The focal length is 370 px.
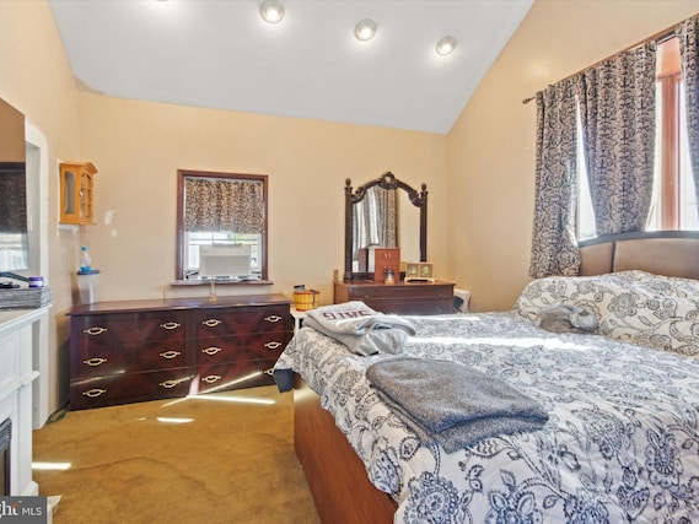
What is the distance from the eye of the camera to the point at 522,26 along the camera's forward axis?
3.17 m

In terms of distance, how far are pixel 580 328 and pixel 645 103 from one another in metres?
1.42

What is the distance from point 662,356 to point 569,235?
129 centimetres

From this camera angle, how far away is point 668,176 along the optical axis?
2.21 meters

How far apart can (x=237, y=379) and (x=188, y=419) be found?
555 mm

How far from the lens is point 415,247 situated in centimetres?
406

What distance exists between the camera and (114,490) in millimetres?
1839

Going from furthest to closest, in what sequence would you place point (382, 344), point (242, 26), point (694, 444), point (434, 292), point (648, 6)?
point (434, 292) → point (242, 26) → point (648, 6) → point (382, 344) → point (694, 444)

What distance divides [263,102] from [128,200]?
1506mm

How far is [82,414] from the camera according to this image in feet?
8.69

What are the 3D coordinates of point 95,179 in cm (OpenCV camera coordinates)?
(-216, -70, 315)

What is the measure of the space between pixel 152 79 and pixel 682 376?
392 centimetres

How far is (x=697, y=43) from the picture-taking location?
1.89 metres

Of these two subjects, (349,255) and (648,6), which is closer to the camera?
(648,6)

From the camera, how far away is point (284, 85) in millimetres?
3393

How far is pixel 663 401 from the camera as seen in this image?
107 centimetres

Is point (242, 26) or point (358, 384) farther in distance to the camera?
point (242, 26)

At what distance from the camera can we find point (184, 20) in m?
2.82

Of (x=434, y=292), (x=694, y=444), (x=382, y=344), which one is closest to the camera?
(x=694, y=444)

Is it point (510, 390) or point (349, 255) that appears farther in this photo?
point (349, 255)

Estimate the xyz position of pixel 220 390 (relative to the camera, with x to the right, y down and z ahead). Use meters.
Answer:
(-1.07, 1.07, 3.05)

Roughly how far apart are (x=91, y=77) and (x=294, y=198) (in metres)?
1.91

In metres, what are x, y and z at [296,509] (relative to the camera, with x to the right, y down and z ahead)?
(-0.24, 1.15, 1.70)
